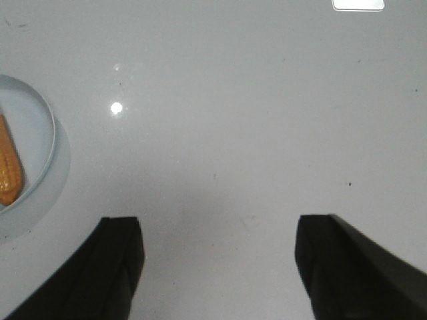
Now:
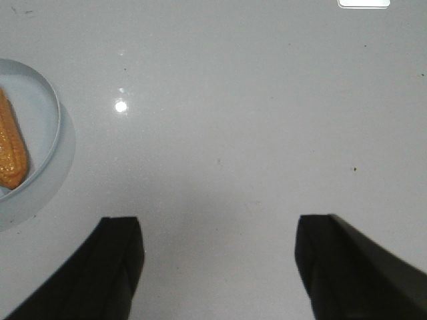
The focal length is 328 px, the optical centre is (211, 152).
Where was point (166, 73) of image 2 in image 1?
[160, 83]
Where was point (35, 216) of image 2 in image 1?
[30, 231]
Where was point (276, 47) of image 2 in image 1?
[270, 54]
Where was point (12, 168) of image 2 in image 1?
[6, 185]
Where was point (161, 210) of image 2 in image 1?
[157, 222]
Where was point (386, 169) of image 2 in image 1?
[384, 175]
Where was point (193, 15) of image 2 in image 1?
[186, 24]
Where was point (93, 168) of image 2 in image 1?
[87, 181]
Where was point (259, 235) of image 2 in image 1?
[256, 245]
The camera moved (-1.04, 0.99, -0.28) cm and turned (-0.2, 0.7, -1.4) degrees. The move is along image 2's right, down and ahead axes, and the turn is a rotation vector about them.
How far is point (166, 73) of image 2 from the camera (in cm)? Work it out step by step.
Same point in image 1: (160, 83)
Lens distortion: small
Without the rotation = (160, 83) rotated by (0.2, -0.7, 1.4) degrees = (158, 80)
Shift in x = 158 - 166 = -8 px, too small to triangulate
Estimated depth ~ 40.9 cm
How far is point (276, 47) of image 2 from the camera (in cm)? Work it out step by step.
Same point in image 1: (270, 54)
Lens distortion: small
Without the rotation = (270, 54) rotated by (0.2, -0.7, 1.4) degrees = (268, 54)
Shift in x = 268 - 276 = -8 px, too small to triangulate
Estimated depth ~ 42.6 cm
